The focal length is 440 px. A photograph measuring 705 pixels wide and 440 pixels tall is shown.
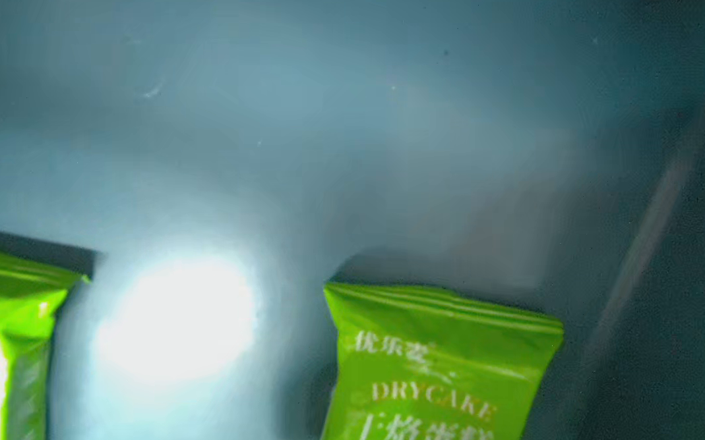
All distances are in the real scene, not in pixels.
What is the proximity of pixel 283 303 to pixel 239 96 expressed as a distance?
47mm

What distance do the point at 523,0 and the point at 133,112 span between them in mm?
89

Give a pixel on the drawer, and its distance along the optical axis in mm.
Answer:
[306,51], 97 mm

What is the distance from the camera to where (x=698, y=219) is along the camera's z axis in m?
0.108

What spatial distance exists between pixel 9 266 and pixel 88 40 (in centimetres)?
5.0

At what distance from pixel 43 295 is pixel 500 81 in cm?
11.1

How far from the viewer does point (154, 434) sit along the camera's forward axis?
11.2cm

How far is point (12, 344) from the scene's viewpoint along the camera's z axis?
9.3 cm

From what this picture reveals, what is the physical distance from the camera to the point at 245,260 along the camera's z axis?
4.14 inches

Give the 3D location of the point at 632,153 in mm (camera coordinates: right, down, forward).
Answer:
(67, -15, 110)

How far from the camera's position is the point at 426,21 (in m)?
0.098

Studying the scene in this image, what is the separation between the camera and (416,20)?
3.85 inches

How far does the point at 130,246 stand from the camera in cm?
10.2

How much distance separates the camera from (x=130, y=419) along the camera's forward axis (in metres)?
0.111

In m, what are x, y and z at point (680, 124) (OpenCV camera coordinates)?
(0.079, -0.021, 0.110)
